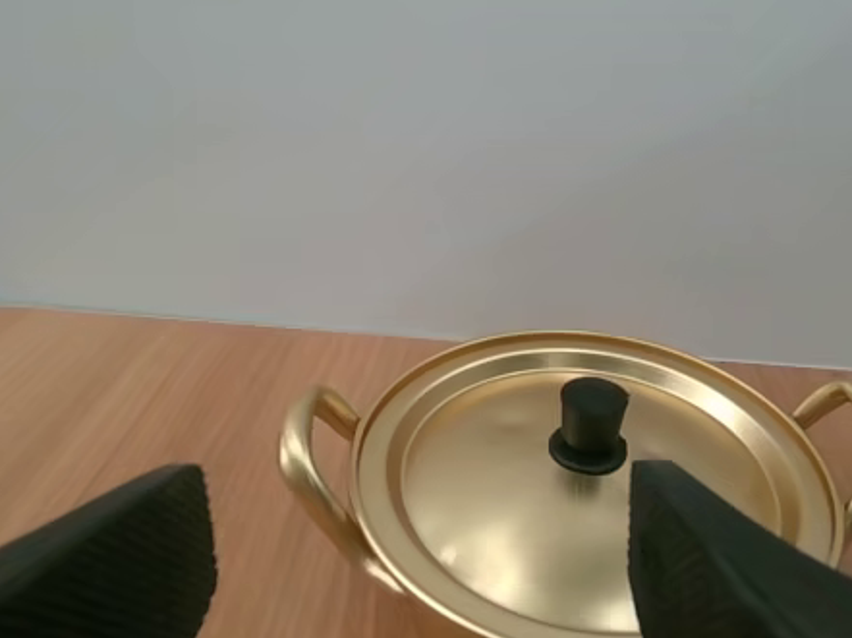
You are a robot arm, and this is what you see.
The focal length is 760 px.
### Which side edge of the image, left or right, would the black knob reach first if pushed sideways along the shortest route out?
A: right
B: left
A

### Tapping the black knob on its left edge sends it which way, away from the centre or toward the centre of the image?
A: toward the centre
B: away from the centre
B

